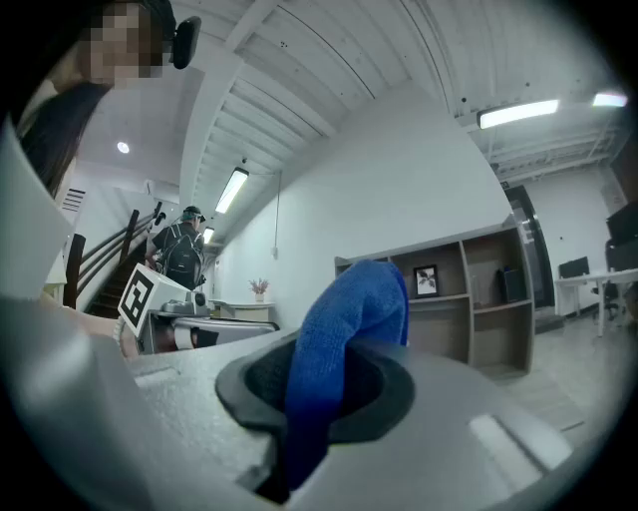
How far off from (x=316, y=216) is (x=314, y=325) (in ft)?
2.771

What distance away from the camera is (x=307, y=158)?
1.080 meters

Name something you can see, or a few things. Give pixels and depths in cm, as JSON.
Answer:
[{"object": "cloth", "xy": [354, 309], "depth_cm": 8.0}]

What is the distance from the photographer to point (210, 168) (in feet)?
6.153

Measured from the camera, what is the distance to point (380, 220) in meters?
0.614

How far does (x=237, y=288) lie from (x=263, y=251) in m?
0.594

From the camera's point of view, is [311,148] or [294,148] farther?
[294,148]

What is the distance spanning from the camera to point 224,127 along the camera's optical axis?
4.099 ft

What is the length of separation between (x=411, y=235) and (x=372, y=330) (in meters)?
0.543

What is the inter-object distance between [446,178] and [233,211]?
7.724 ft

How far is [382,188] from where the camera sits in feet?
2.063

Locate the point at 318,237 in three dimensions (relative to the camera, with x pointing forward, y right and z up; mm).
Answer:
(835, -9, 101)

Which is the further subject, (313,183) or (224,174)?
(224,174)

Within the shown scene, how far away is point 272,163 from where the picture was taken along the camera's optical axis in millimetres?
1521

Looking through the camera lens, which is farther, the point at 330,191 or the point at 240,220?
the point at 240,220

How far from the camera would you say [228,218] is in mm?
2086

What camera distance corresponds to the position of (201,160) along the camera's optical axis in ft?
5.579

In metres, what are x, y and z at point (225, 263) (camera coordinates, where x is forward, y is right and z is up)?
(1.804, -1.252, -0.117)
